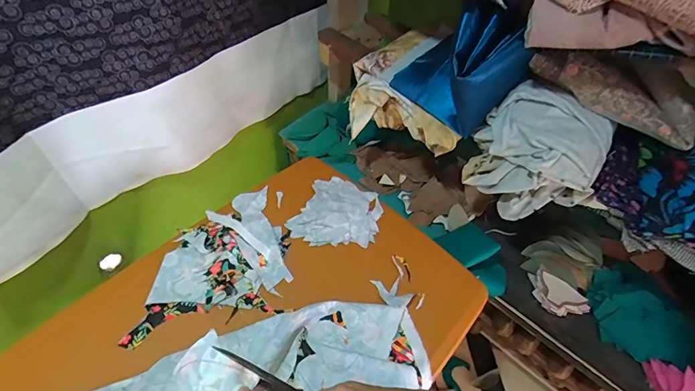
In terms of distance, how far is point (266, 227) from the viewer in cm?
74.9

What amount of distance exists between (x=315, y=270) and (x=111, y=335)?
36.6cm

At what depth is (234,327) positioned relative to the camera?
2.067ft

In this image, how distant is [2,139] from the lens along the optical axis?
639 millimetres

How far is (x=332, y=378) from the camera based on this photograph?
0.571 m

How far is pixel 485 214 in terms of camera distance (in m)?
0.884

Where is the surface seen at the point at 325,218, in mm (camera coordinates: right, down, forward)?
(-43, 44, 758)

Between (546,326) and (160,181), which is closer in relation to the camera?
(546,326)

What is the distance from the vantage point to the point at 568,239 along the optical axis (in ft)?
2.677

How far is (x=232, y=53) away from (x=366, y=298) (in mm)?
646

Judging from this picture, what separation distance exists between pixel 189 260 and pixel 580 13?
690 mm

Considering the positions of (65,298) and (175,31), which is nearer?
(175,31)

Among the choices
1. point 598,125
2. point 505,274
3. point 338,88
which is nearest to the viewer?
point 598,125

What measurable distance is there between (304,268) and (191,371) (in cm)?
42.5

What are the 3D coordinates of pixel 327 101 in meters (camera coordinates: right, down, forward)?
(-0.057, -0.273, 1.146)

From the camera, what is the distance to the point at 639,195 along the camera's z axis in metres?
0.574

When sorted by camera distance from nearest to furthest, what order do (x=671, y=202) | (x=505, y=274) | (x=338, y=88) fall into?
1. (x=671, y=202)
2. (x=505, y=274)
3. (x=338, y=88)

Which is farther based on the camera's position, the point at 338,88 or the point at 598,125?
the point at 338,88

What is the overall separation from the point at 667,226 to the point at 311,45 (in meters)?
0.874

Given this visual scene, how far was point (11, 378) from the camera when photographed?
63.0cm

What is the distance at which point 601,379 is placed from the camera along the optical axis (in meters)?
0.735

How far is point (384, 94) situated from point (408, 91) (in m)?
0.055

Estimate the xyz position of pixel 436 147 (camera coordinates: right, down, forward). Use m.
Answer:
(0.161, -0.087, 0.716)
